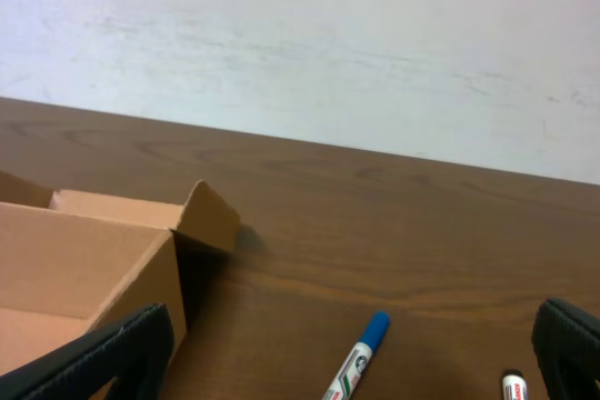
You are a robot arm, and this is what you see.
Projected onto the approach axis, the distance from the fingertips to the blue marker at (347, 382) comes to 0.098 metres.
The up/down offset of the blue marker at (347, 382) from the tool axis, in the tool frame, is 0.144 metres down.
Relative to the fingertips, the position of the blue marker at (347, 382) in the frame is lower.
